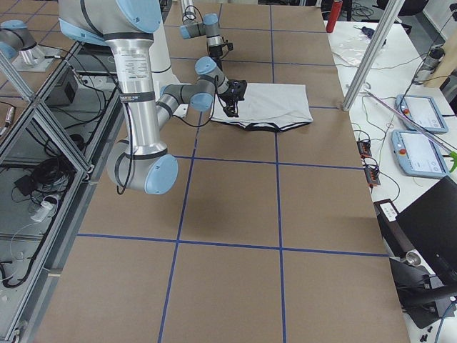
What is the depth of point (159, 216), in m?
1.08
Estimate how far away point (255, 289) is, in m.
0.93
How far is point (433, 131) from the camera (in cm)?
146.0
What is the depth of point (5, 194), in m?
1.96
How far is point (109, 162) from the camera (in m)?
0.78
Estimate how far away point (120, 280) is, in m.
0.94
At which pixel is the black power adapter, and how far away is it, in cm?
(26, 185), 197.9 cm
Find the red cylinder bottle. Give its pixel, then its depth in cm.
(335, 11), 199.0 cm
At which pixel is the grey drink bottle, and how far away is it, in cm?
(436, 54), 158.2 cm
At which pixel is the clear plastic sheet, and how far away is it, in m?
(353, 47), 1.972 m
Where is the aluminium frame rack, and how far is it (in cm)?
(58, 139), 179.5 cm
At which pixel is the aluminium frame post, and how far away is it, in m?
(394, 11), 1.012 m
